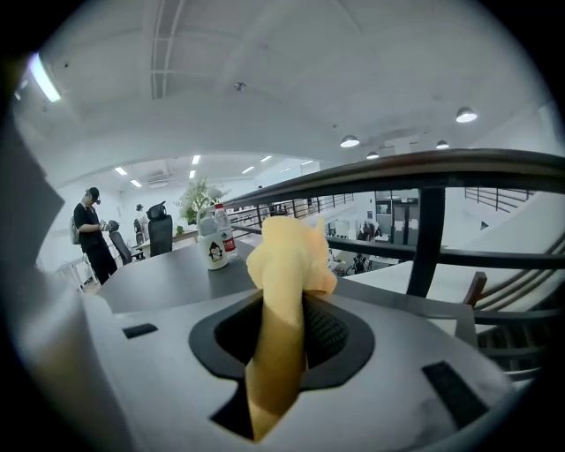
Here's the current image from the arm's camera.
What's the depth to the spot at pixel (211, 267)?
about 43.1 centimeters
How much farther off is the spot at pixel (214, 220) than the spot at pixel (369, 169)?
about 17.3 centimeters
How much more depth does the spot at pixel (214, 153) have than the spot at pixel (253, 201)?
about 190.2 centimeters
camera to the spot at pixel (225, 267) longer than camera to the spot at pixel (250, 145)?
no
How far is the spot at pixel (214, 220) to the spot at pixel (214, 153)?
about 298.9 centimeters
